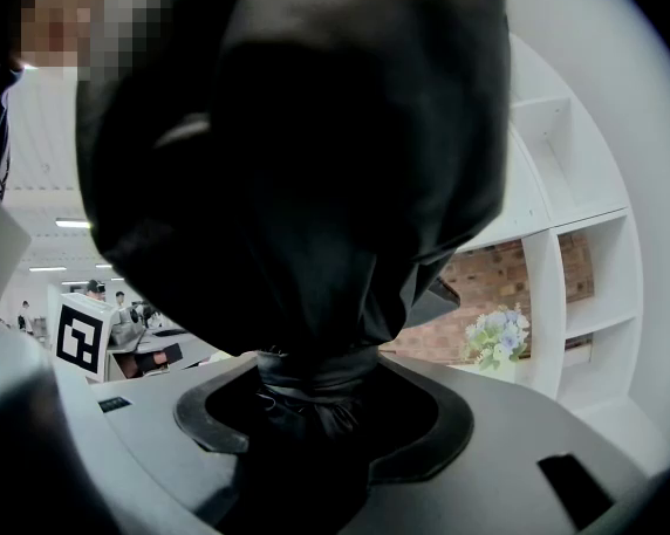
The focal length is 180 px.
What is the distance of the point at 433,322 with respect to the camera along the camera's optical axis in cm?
66.5

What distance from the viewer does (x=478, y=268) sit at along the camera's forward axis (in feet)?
1.858

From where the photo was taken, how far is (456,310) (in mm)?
615

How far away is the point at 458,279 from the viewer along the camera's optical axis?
60.9 centimetres

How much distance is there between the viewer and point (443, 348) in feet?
2.105

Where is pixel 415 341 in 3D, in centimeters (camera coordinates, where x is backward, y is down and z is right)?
(-70.7, 32.0, 34.8)

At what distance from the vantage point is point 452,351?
2.032 ft

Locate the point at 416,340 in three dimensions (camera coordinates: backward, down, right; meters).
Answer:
(-0.706, 0.314, 0.353)

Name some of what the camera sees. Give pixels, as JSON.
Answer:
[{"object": "folded black umbrella", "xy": [306, 173]}]

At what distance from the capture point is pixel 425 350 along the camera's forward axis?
68.2 cm

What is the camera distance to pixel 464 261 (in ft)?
1.951
